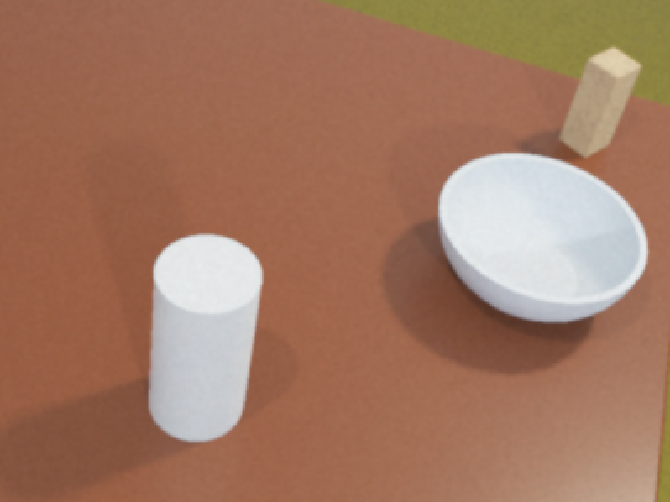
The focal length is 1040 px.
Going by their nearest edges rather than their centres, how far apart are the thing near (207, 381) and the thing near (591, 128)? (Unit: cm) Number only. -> 26.0
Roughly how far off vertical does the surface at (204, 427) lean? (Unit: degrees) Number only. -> 0
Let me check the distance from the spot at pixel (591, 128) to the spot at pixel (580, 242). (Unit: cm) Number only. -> 8.6
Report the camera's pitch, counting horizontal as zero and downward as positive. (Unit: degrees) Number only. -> 45
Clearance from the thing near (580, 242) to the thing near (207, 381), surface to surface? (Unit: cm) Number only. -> 10.9
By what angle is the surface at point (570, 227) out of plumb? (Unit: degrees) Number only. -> 42
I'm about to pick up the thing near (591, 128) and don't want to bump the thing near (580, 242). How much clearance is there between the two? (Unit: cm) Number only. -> 6.1
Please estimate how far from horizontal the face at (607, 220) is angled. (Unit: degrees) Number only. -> 69
